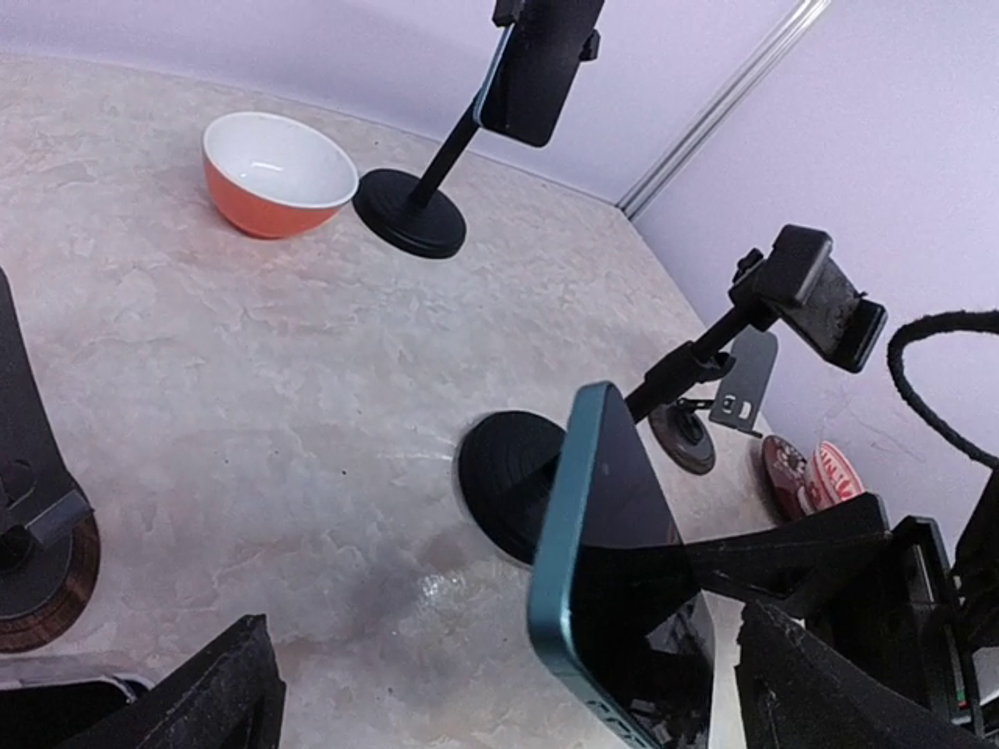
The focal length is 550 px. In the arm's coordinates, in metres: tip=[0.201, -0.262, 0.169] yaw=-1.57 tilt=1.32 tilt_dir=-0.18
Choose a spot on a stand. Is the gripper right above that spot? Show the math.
Stand: at (403, 206)
Where the gripper would land: (508, 647)
Gap right in the image ≈ -0.008 m
Gap up in the image ≈ 0.403 m
Image right, in the arm's axes = (cos(yaw), sin(yaw)) = (cos(-1.57), sin(-1.57)) = (0.001, -1.000)
Image up, in the arm's axes = (-sin(yaw), cos(yaw)) = (1.000, 0.001)
Move = gap right × image right + gap up × image up = -0.008 × (0.001, -1.000) + 0.403 × (1.000, 0.001) = (0.403, 0.008) m
Goal = tip + move = (0.201, -0.262) + (0.403, 0.008) = (0.604, -0.254) m
Distance to move = √(0.403² + 0.008²) = 0.403 m
Lined up (within 0.02 m)? 0.403 ≥ 0.02, so no
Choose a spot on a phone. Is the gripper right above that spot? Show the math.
Phone: at (522, 97)
Where the gripper would land: (508, 647)
Gap right in the image ≈ 0.016 m
Gap up in the image ≈ 0.364 m
Image right, in the arm's axes = (cos(yaw), sin(yaw)) = (cos(-1.57), sin(-1.57)) = (0.001, -1.000)
Image up, in the arm's axes = (-sin(yaw), cos(yaw)) = (1.000, 0.001)
Move = gap right × image right + gap up × image up = 0.016 × (0.001, -1.000) + 0.364 × (1.000, 0.001) = (0.364, -0.016) m
Goal = tip + move = (0.201, -0.262) + (0.364, -0.016) = (0.565, -0.278) m
Distance to move = √(0.364² + (-0.016)²) = 0.364 m
Lined up (within 0.02 m)? 0.364 ≥ 0.02, so no
